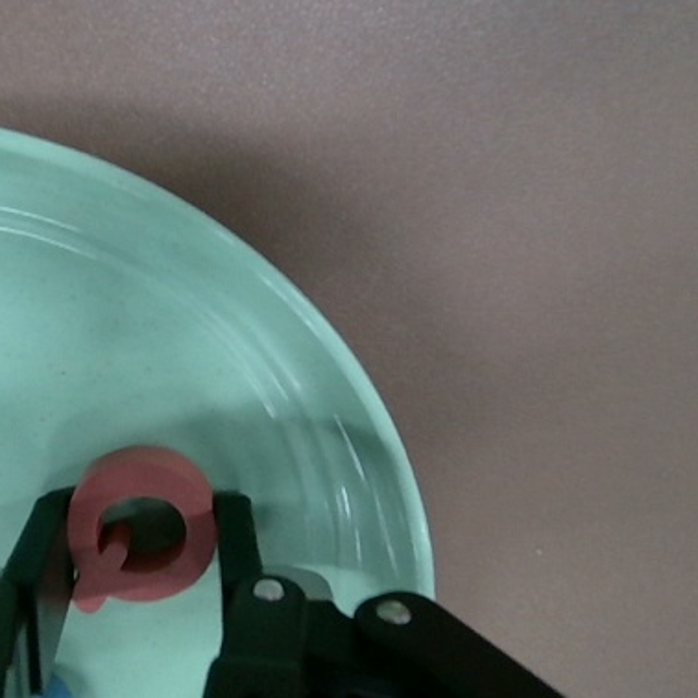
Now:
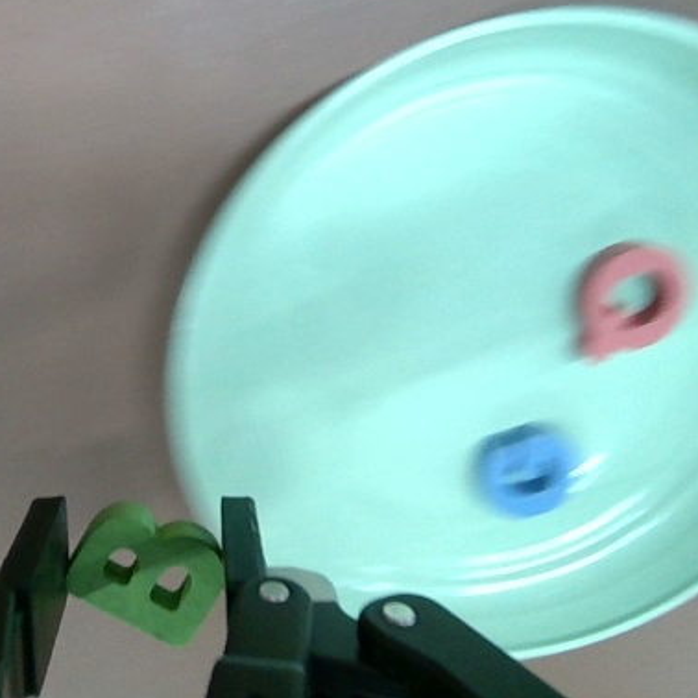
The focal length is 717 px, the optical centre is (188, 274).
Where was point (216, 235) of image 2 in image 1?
out of view
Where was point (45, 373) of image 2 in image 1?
out of view
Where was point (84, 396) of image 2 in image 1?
out of view
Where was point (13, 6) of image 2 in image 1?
out of view
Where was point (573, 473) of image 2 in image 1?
out of view
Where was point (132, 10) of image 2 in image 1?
out of view
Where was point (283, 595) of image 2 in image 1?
on the gripper
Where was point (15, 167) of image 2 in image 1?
out of view
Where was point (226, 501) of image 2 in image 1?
on the gripper
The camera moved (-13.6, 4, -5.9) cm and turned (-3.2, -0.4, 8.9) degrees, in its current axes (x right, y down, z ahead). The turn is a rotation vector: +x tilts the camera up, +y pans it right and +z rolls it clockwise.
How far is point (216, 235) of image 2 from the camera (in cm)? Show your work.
In image 1: out of view, so can't triangulate
Depth by eye ≈ 18.7 cm
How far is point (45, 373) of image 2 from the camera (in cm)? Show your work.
In image 1: out of view, so can't triangulate
Depth by eye ≈ 22.4 cm
